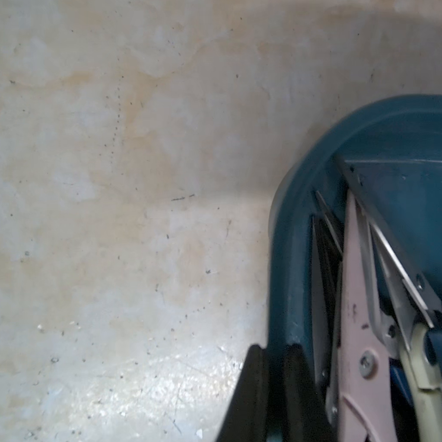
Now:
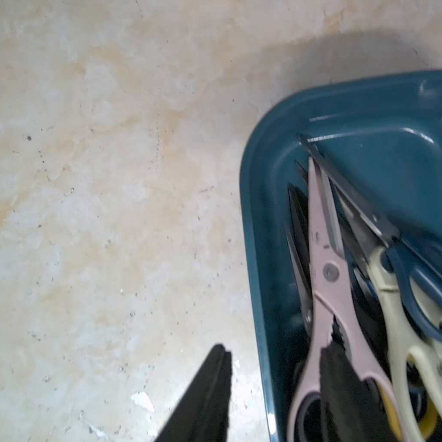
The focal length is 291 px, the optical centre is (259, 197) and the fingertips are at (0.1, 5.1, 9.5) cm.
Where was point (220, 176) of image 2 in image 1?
[206, 180]
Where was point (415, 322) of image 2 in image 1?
out of view
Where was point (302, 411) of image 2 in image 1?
out of view
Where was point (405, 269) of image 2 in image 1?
out of view
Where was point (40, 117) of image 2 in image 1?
out of view
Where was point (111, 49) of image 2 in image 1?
out of view
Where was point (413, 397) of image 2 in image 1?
out of view
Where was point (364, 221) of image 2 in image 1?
[407, 289]
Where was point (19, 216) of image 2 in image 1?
out of view
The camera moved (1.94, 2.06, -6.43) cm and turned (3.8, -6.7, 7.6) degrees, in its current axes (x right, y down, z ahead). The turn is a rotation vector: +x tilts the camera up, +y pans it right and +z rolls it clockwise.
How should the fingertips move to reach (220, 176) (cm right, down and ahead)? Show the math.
Same point in image 1: (206, 180)
Lens distortion: small
With the camera's turn undone = (206, 180) rotated by (-3.8, 6.7, -7.6) degrees = (240, 204)
Shift in y = 204 − 176 = 28 px
Pixels from centre = 204 − 197 = 7 px
Depth = (focal length × move down − pixels from centre × move ahead) ÷ shift = (291 × 2.06 − 7 × (-6.43)) ÷ 28 = (599.46 − (-45.01)) ÷ 28 = 644.47 ÷ 28 = 23.0 cm
Right of the camera = (x − centre x) × depth ÷ focal length = (220 − 259) × 23.0 ÷ 291 = -3.1 cm
Down from the camera = (y − centre y) × depth ÷ focal length = (176 − 197) × 23.0 ÷ 291 = -1.7 cm
From the fingertips = (right, down, depth) − fingertips = (-3.1, -1.7, 23.0) − (0.1, 5.1, 9.5) = (-3.2, -6.8, 13.5) cm
Would closing now pinch that exact spot? no
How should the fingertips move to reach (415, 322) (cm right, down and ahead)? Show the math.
Same point in image 1: out of view, so can't triangulate
Depth ≈ 17.9 cm
Right of the camera ≈ 9.6 cm
Down from the camera ≈ 7.2 cm
From the fingertips = (right, down, depth) − fingertips = (9.6, 7.2, 17.9) − (0.1, 5.1, 9.5) = (9.5, 2.1, 8.4) cm
Would closing now pinch that exact spot? no
